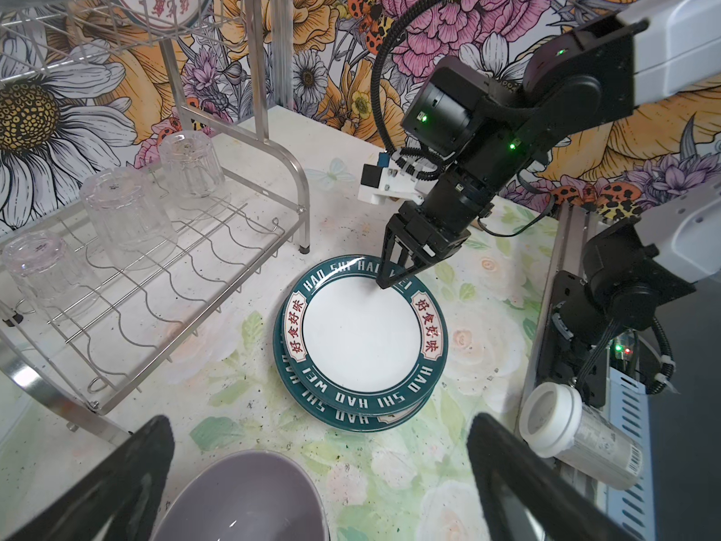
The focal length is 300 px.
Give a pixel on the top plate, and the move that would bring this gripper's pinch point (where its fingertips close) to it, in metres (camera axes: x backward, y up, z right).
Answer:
(359,337), offset (-0.306, -0.033, 0.009)

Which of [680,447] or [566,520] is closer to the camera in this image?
[566,520]

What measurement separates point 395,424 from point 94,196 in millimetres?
385

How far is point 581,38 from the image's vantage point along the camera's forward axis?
0.257 m

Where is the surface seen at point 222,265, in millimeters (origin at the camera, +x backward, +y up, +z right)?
(-434, 7, -209)

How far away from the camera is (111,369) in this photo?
319mm

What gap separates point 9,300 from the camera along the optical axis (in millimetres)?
339

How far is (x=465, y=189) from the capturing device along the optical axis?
327 mm

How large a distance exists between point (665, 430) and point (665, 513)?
0.298ft

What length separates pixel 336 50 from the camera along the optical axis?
0.707 metres

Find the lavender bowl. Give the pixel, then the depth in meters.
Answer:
(247, 496), 0.244 meters

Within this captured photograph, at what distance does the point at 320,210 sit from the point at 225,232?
0.555 ft

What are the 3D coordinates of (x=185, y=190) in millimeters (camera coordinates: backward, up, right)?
(-379, 101, -237)

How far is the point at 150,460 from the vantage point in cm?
7.8

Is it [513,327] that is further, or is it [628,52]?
[513,327]

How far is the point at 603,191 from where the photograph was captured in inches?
24.98

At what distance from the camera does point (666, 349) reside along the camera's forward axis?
0.453m

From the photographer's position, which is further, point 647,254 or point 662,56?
point 647,254

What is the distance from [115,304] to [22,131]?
0.305m
